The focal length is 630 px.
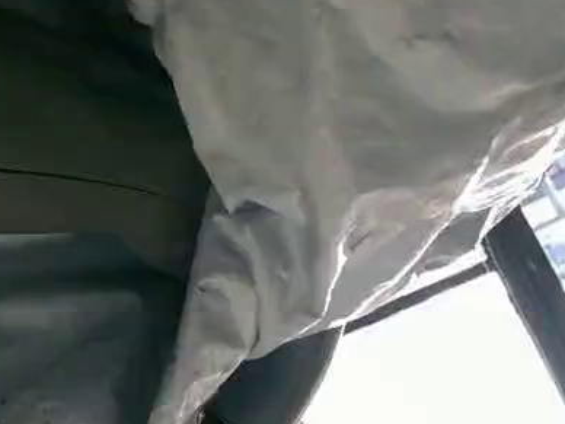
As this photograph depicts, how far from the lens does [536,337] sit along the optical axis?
2.28 meters

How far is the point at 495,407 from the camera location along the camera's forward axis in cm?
236.2

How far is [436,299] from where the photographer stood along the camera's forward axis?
246.4 centimetres

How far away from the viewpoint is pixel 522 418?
232.0cm

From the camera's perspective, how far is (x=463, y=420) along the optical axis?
2418 millimetres

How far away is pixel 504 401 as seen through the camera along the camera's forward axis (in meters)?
2.35

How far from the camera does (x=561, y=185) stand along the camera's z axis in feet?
7.52
